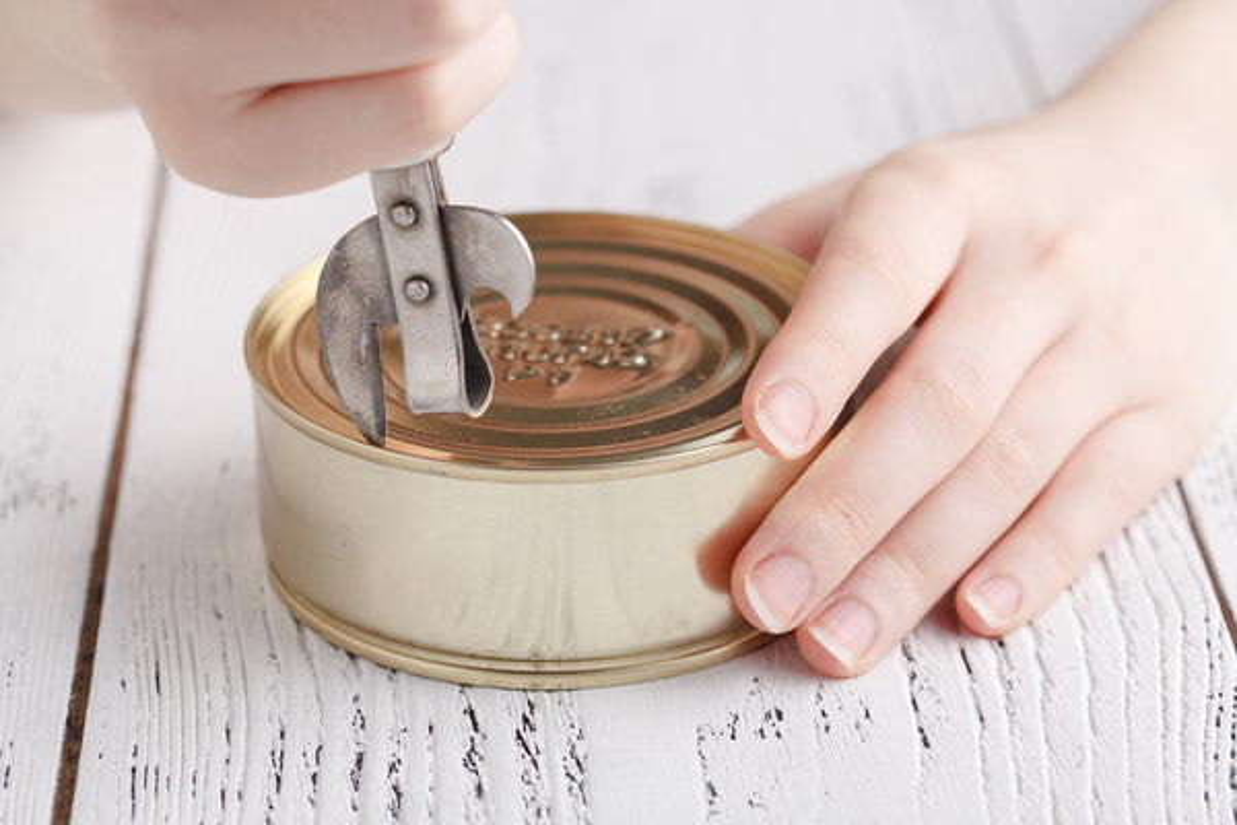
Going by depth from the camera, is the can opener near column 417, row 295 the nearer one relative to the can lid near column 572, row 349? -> yep
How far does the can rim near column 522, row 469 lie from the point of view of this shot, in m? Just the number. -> 0.313
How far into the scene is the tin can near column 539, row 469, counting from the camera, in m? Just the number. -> 0.313
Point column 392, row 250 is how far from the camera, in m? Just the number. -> 0.306
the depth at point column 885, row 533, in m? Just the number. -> 0.343
